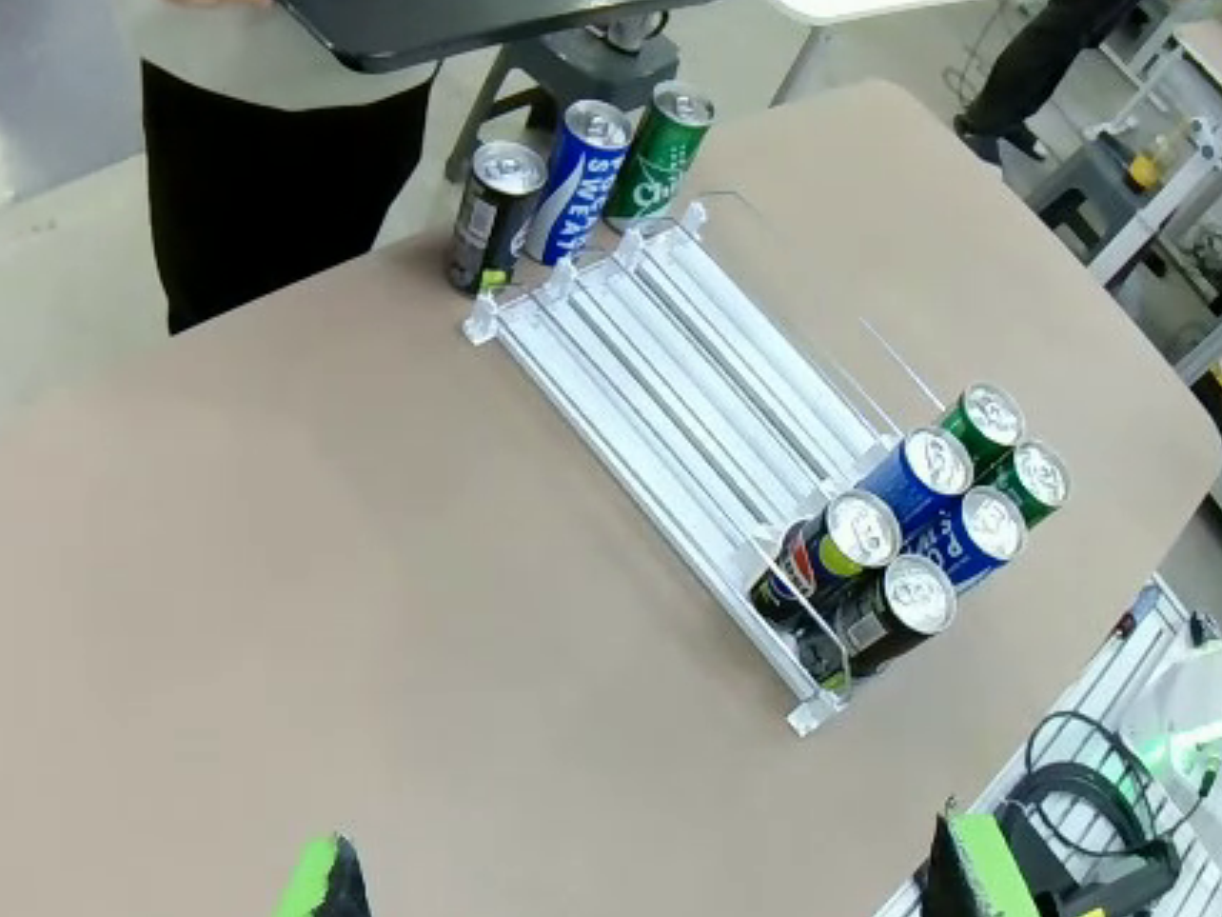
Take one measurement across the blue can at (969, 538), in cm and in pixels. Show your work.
Actual size ≈ 5.1 cm
Edges: (944, 508), (995, 570)
Apparent size = √((995 - 944)² + (570 - 508)²) = 80 px
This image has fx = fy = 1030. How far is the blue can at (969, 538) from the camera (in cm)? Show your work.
Depth = focal length × actual size / apparent size = 1030 × 5.1 / 80 = 65.7 cm
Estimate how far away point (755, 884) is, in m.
0.625
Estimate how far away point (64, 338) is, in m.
1.615
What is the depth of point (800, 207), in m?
0.920
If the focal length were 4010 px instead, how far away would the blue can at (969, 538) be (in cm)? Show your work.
Depth = focal length × actual size / apparent size = 4010 × 5.1 / 80 = 255.6 cm
